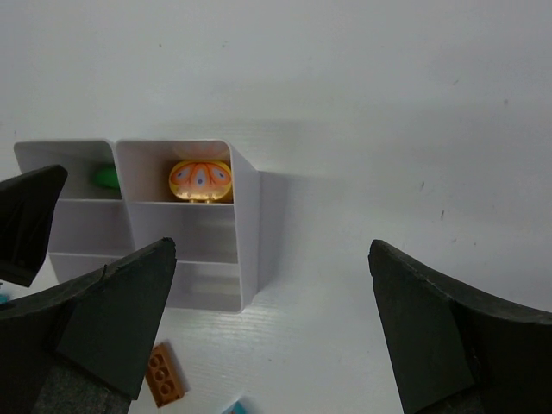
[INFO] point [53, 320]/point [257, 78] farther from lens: point [257, 78]
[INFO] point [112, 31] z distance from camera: 42.3 cm
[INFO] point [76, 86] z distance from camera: 42.7 cm
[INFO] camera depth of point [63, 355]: 7.5 cm
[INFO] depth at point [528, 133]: 34.1 cm
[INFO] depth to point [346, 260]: 36.4 cm
